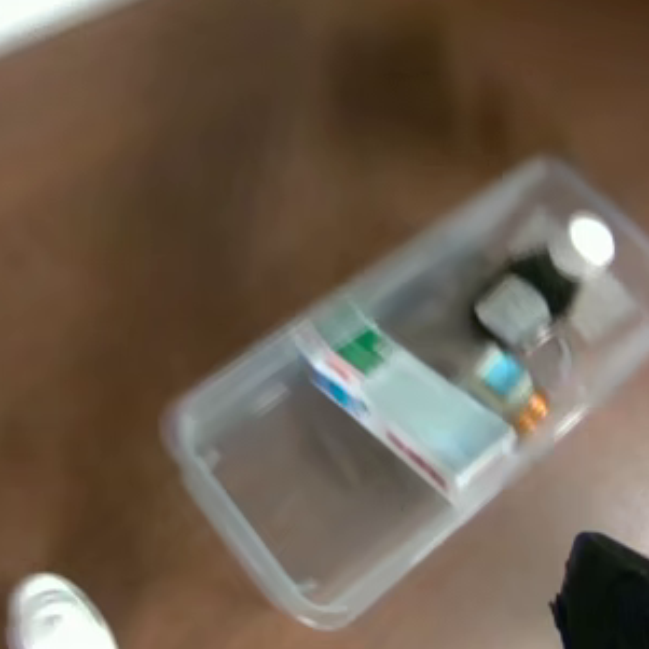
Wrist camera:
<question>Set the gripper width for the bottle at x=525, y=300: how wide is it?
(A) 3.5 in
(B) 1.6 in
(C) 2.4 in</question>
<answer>B</answer>
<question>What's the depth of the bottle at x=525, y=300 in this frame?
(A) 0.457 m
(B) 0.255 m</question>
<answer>A</answer>
